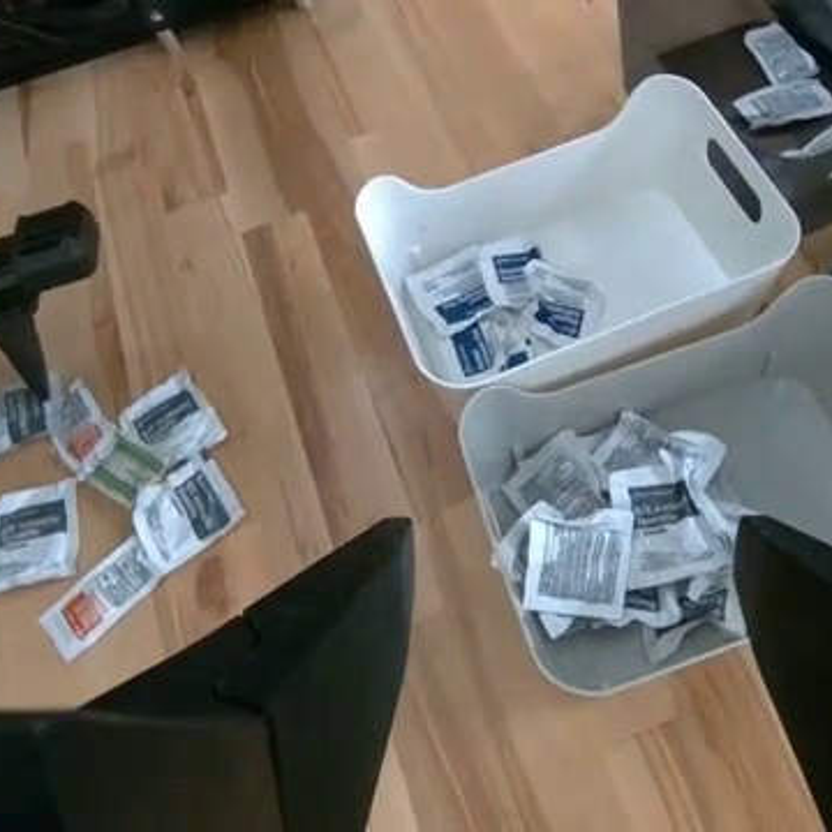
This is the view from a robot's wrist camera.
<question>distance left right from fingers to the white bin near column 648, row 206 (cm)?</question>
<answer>I'd say 7.1 centimetres right.</answer>
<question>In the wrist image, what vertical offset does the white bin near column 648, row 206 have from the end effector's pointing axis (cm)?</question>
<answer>Looks like 1.4 centimetres up.</answer>
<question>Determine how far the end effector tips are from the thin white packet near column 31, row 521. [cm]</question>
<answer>Roughly 40.5 centimetres.</answer>
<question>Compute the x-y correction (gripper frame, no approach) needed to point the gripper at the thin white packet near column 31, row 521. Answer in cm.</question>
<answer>Shift 27.4 centimetres left and 14.0 centimetres down.</answer>
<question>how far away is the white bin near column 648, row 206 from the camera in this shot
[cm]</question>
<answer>Close to 46.1 centimetres.</answer>
